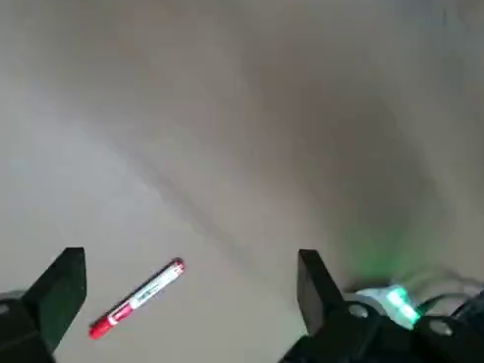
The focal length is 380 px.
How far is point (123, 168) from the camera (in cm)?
44.2
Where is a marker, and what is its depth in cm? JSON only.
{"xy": [175, 269], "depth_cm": 48.6}
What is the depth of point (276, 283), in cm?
55.1
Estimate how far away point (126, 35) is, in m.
0.41
